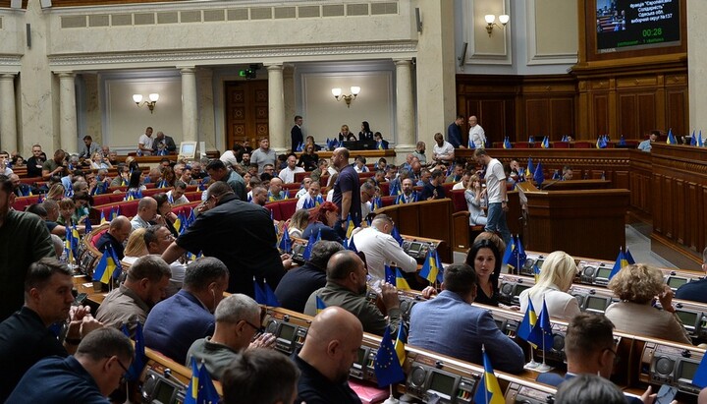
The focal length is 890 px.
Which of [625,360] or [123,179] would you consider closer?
[625,360]

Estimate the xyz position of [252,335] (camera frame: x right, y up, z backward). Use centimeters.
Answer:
(-46, -61, -407)

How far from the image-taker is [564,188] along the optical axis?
14078 millimetres

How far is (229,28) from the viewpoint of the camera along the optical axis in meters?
21.4

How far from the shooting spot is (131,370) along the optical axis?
4.14 meters

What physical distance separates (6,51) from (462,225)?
13.7 m

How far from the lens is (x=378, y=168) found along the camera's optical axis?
17.0m

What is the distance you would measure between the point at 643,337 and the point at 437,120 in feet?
55.1

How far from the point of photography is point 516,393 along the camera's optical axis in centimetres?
361

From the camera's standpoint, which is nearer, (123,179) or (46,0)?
(123,179)

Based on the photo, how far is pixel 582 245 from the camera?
11195mm

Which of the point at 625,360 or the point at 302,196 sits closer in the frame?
the point at 625,360

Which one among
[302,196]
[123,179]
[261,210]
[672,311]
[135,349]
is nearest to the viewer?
[135,349]

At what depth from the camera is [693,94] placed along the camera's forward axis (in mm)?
16406

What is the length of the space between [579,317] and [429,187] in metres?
9.04

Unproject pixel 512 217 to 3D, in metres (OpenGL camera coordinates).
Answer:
(2.46, -0.24, -13.84)

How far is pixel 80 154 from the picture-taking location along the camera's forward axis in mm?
21906

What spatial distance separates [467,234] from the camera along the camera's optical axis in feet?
43.2

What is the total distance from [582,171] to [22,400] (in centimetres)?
1507

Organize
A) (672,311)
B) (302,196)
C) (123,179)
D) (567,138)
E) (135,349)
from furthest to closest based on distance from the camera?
(567,138), (123,179), (302,196), (672,311), (135,349)

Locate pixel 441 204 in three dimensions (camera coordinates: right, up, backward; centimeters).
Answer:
(119, -4, -1210)

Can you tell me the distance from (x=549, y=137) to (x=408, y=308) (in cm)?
1745

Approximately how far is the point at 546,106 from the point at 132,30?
34.0 ft
